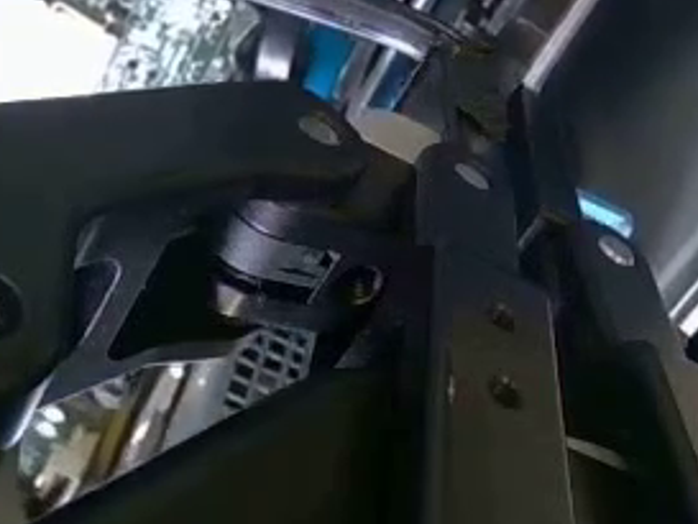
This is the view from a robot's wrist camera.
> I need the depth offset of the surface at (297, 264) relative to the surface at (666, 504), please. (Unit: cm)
2.4 centimeters.
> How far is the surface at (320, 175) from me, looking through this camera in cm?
10.4 centimeters.
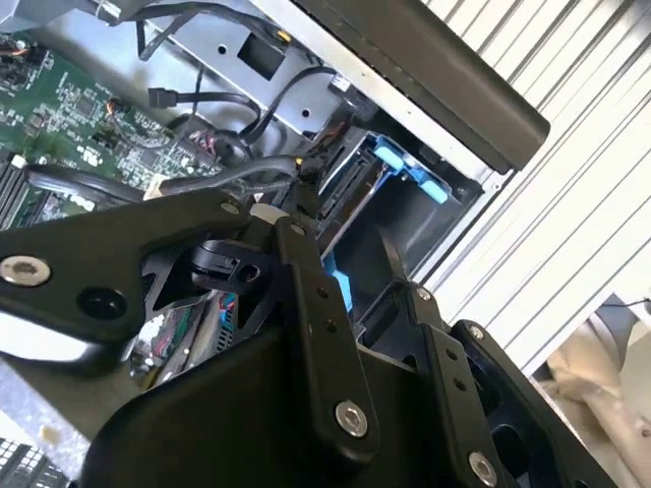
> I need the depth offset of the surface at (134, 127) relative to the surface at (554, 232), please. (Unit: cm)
-8.8 centimeters.
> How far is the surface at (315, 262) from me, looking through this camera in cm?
10.7 centimeters.
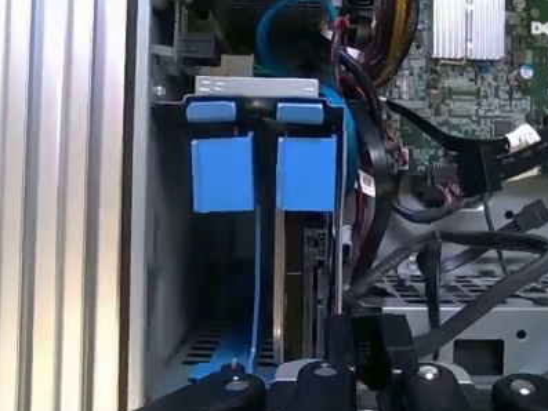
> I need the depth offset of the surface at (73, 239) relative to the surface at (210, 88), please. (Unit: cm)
16.2 centimeters.
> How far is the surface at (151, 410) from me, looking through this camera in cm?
10.4 centimeters.
